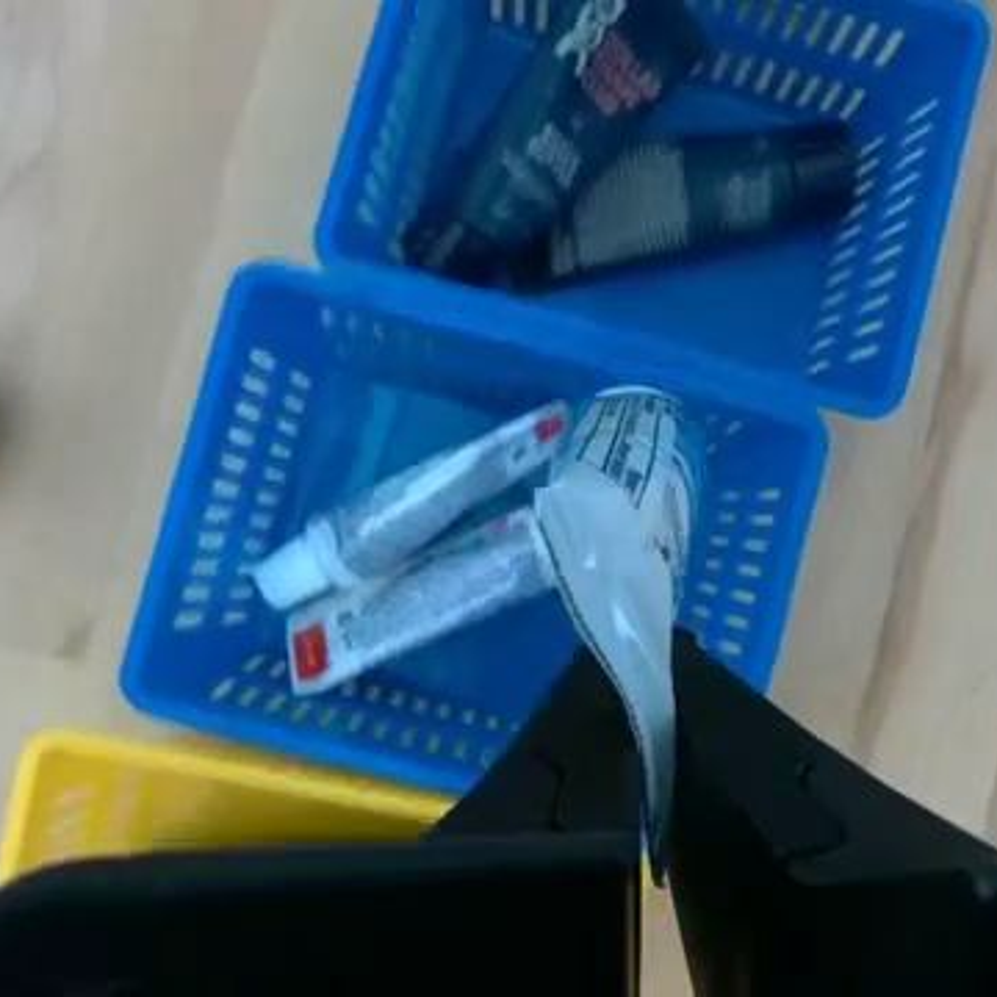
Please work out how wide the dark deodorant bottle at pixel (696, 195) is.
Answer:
Best guess: 3.4 centimetres.
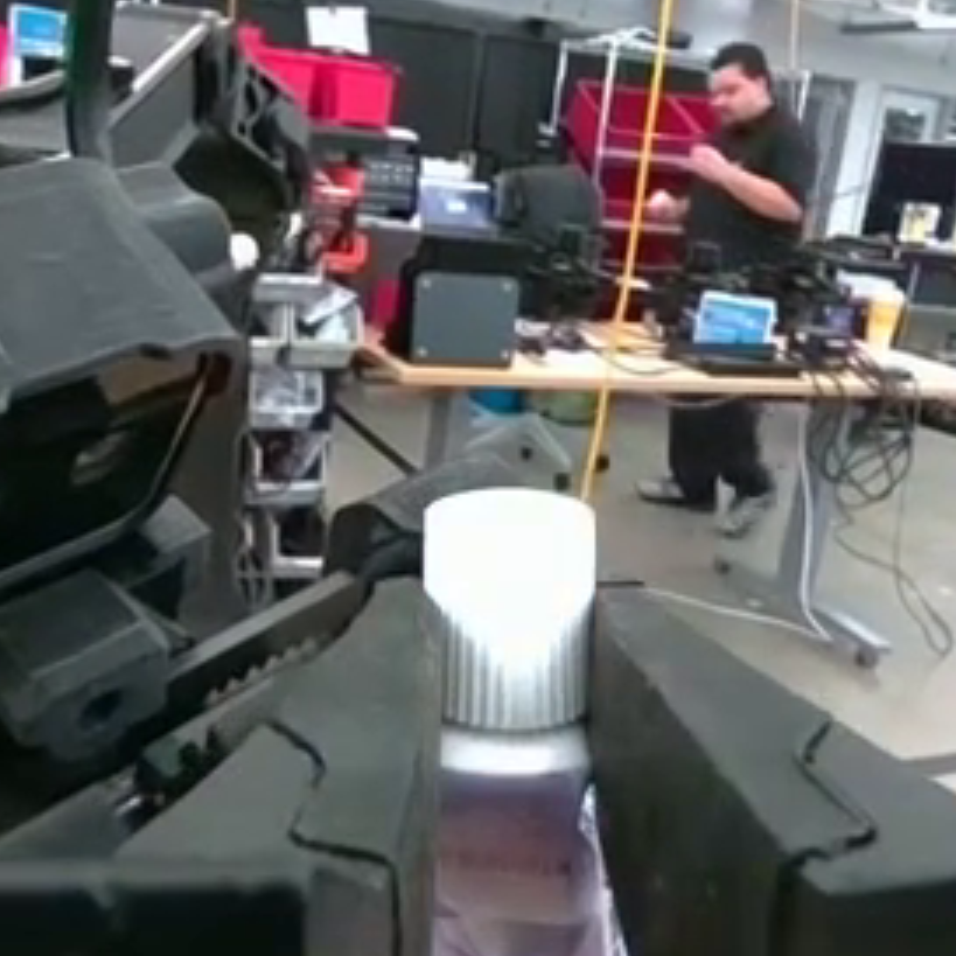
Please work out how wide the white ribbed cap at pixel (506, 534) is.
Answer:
Best guess: 1.4 centimetres.
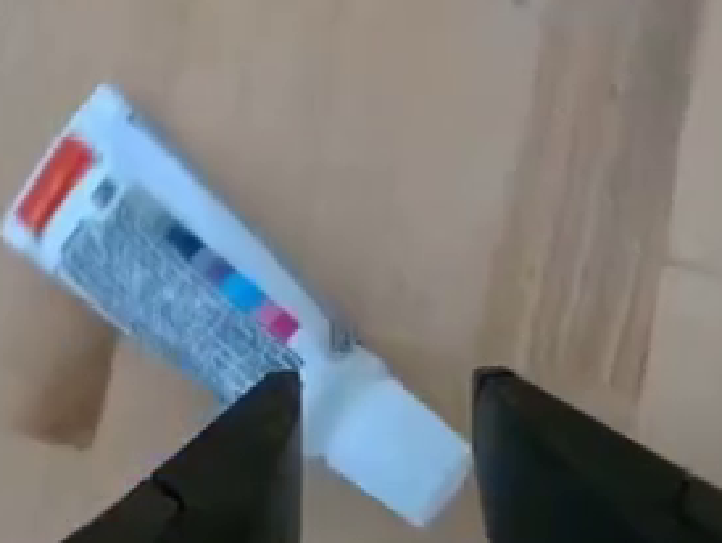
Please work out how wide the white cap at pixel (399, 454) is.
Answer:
Best guess: 2.2 centimetres.
